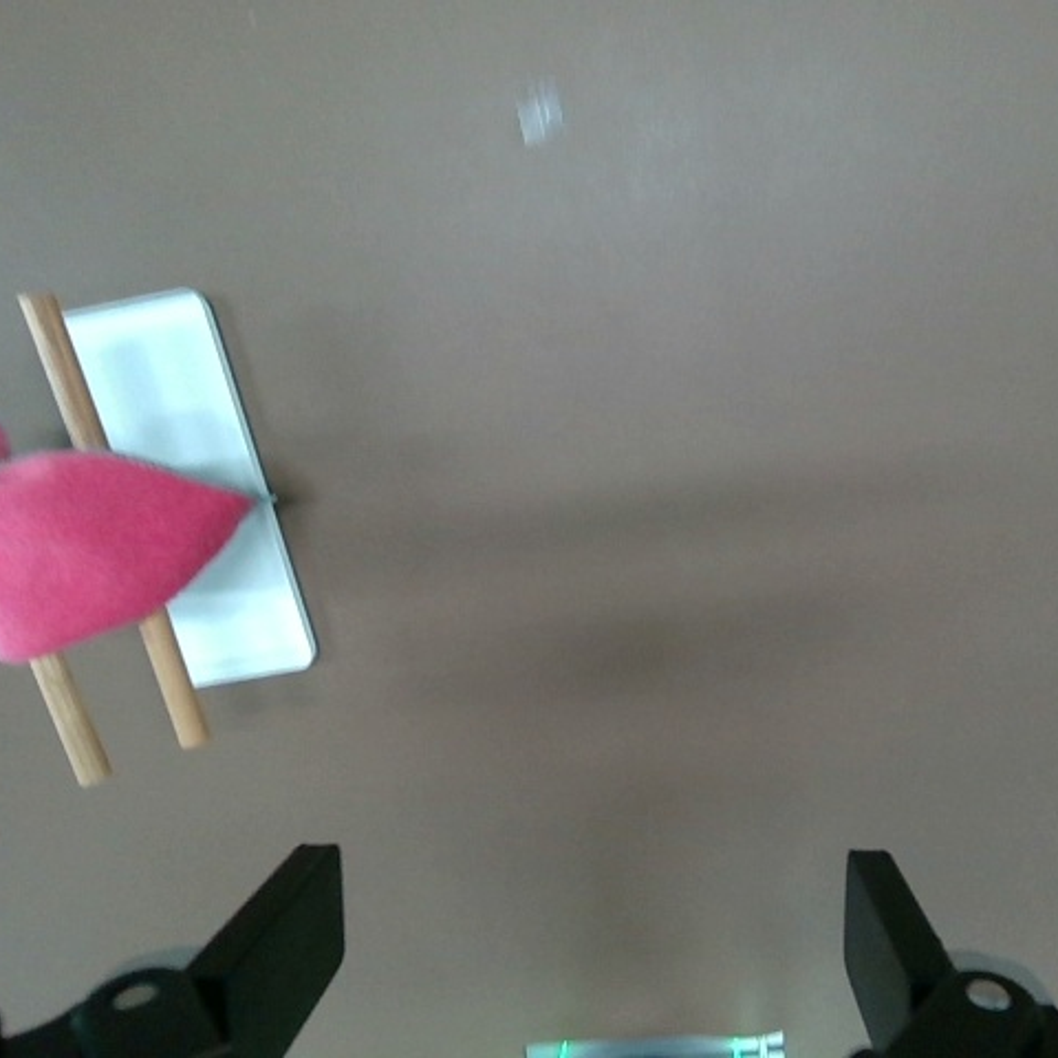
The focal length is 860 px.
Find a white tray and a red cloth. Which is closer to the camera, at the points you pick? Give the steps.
White tray: pixel (153, 362), depth ≈ 51.2 cm
Red cloth: pixel (65, 545), depth ≈ 40.8 cm
Compare the depths: 40.8 < 51.2
Answer: red cloth
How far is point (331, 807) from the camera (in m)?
0.593
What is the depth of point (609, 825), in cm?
59.3
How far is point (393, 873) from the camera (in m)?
0.606
